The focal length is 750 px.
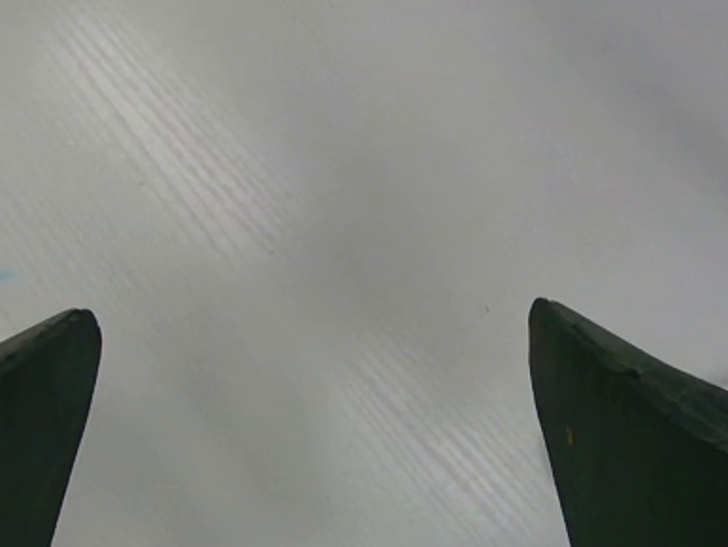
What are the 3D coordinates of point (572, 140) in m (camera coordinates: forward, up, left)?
(0.366, 0.066, -0.102)

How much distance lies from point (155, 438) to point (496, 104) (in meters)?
0.222

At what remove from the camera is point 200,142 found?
0.343 meters

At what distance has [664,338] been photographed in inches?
13.94

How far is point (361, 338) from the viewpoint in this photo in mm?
337

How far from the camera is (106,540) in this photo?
1.018ft

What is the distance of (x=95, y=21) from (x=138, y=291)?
13.3 cm

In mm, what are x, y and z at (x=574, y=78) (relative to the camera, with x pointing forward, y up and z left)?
(372, 98, -105)

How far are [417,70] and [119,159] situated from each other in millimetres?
149

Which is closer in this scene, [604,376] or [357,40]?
[604,376]

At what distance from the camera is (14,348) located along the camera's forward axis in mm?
118

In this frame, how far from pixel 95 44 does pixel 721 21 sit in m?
0.320

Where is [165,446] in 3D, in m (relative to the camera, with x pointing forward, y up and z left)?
(0.319, -0.073, 0.085)

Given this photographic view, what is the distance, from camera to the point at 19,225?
0.326 meters

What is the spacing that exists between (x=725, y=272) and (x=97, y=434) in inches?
11.76

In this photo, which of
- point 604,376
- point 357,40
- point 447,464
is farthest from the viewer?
point 357,40

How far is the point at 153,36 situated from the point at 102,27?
0.025 metres

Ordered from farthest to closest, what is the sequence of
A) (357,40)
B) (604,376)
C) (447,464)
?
(357,40) > (447,464) > (604,376)

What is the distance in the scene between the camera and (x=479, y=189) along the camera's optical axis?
35.5 cm

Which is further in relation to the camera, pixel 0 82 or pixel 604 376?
pixel 0 82

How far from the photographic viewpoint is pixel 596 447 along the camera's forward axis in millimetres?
115

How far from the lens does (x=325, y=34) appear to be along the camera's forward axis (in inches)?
14.15
